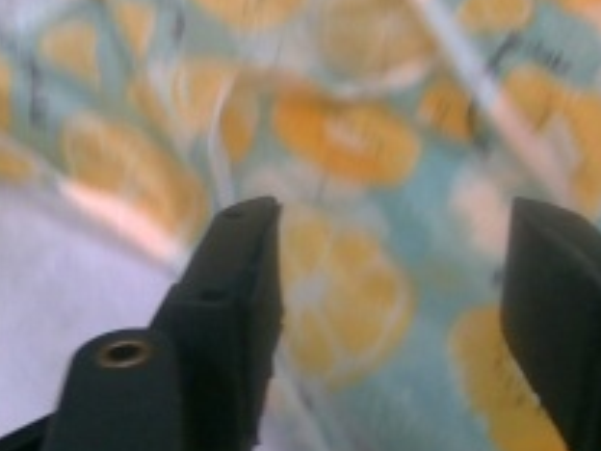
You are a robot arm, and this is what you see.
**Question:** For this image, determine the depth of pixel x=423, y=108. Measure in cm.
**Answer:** Maybe 20.0 centimeters.

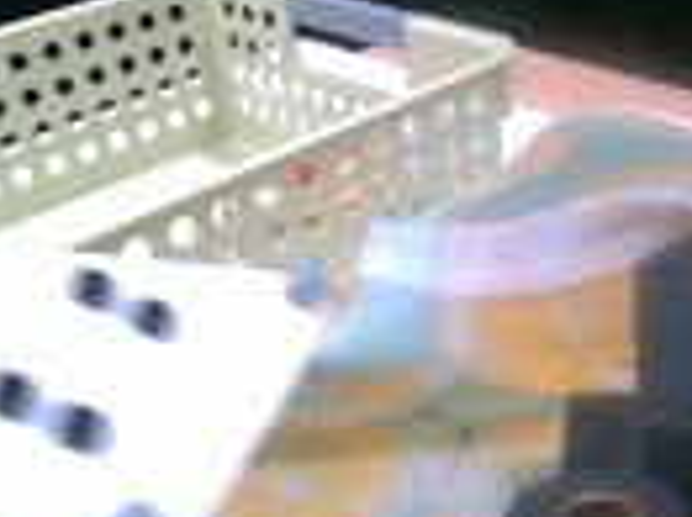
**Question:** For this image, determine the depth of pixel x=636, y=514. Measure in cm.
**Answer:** Maybe 7.0 centimeters.

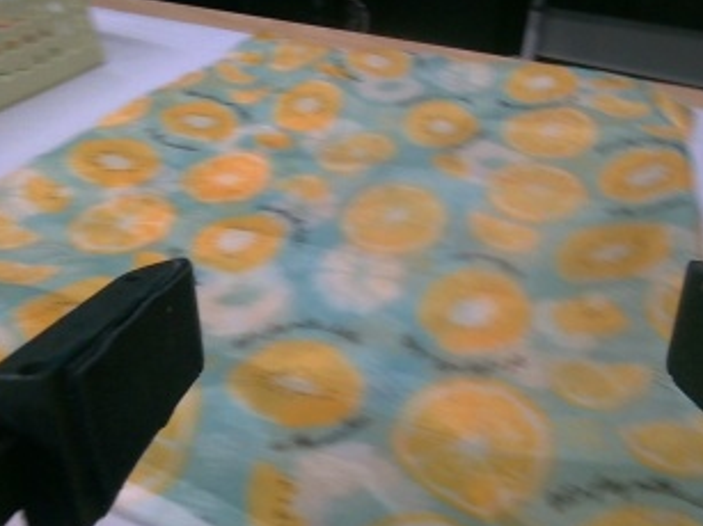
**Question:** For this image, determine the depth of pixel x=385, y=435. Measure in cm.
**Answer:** Maybe 17.1 centimeters.

